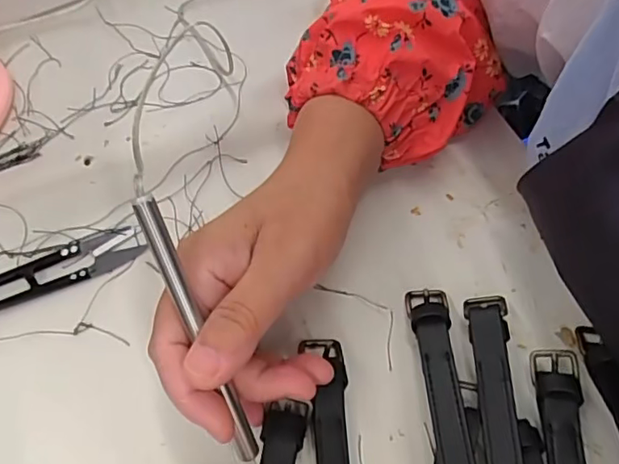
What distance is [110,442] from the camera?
0.896ft

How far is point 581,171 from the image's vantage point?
24.2 cm

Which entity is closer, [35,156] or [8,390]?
[8,390]

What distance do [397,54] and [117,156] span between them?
0.569ft

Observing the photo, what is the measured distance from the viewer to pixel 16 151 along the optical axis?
0.34 m

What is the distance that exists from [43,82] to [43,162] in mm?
72

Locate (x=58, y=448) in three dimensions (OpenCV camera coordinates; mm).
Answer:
(-120, 103, 270)

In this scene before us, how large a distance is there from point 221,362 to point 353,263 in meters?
0.12

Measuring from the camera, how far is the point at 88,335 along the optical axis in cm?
29.6

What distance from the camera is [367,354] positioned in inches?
11.61

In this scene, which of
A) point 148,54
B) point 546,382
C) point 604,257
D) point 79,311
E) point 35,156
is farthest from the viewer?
point 148,54

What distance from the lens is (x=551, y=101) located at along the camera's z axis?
0.876 feet

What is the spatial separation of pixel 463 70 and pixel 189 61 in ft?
0.61

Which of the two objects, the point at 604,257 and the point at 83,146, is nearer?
the point at 604,257

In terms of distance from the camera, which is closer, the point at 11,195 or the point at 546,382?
the point at 546,382

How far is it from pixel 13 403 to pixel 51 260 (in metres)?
0.07

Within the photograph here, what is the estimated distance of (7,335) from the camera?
0.29 meters

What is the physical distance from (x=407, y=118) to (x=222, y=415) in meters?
0.18

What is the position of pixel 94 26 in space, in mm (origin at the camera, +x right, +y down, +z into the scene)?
(-153, -146, 396)

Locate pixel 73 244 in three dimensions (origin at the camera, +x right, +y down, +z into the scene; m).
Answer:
(-0.133, 0.007, 0.317)

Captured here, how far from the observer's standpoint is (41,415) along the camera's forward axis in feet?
0.91

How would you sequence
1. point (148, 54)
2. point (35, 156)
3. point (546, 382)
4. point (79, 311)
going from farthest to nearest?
point (148, 54) > point (35, 156) > point (79, 311) > point (546, 382)

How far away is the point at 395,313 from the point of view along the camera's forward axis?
11.95 inches
